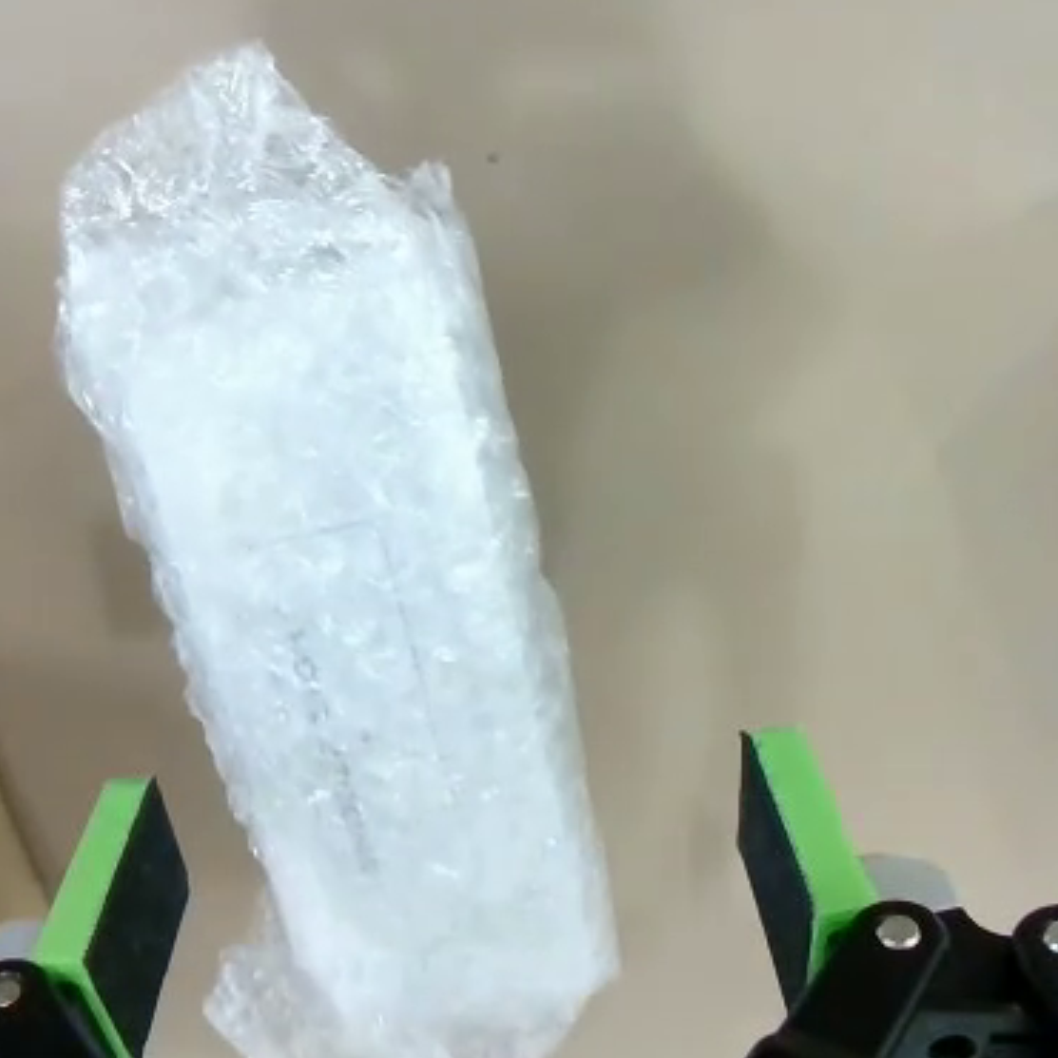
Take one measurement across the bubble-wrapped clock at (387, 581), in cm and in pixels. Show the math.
True size: about 5.6 cm
Edges: (173, 630), (538, 547)
Size in the image = sqrt((538 - 173)^2 + (630 - 547)^2) = 374 px
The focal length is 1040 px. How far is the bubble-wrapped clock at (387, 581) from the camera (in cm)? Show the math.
Depth = focal length * true size / size in the image = 1040 * 5.6 / 374 = 15.6 cm
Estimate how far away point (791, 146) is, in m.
0.20
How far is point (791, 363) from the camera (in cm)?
21.5
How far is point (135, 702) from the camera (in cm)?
24.0
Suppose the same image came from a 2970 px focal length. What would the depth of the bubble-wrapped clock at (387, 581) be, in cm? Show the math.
Depth = focal length * true size / size in the image = 2970 * 5.6 / 374 = 44.5 cm
